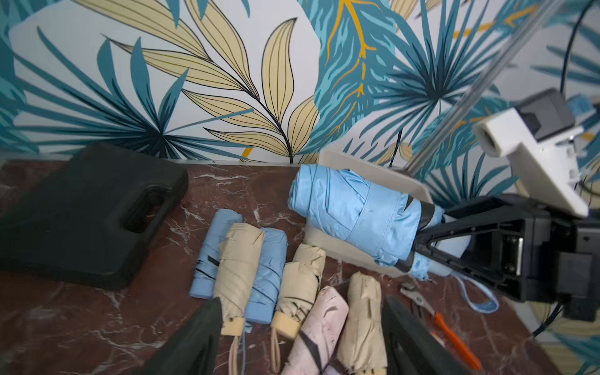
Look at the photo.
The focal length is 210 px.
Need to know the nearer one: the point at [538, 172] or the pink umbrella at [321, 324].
The closer one is the point at [538, 172].

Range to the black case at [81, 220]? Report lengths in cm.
32.4 centimeters, roughly.

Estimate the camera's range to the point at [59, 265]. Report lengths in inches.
That's 11.2 inches.

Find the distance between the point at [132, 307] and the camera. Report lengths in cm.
32.9 centimeters from the camera.

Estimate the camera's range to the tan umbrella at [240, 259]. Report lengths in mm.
Maybe 358 millimeters.

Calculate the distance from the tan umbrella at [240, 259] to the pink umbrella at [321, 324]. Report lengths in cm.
Just about 17.0 centimeters.

